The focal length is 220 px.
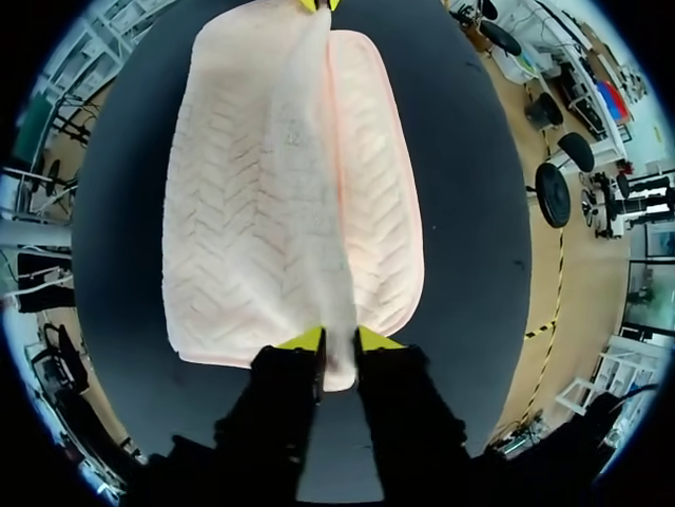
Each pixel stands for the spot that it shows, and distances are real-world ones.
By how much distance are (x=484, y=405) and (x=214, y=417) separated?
0.33m

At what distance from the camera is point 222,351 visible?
0.15m

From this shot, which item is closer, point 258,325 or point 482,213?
point 258,325

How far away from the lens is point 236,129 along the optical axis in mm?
153

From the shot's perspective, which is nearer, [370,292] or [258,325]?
[258,325]

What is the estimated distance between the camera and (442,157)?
18.6 cm

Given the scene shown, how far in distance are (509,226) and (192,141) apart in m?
0.33

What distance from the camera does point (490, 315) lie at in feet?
0.62

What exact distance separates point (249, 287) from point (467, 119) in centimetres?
27.4

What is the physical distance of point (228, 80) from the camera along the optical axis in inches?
5.92

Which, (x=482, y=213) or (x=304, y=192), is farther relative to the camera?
(x=482, y=213)

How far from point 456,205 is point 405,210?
0.06 metres

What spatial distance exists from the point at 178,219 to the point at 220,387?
0.555 feet

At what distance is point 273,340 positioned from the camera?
0.488 feet

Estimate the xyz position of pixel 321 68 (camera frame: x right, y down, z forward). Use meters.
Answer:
(-0.021, -0.177, 0.161)

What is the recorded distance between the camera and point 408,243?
17.8cm

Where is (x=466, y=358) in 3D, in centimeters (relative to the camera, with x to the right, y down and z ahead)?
(13.0, 11.3, 18.6)

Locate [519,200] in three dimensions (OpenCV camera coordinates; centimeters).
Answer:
(20.4, -5.8, 19.2)

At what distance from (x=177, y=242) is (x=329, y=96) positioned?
0.618ft

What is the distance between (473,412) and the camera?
0.614 ft

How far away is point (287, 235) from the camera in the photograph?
0.15 m
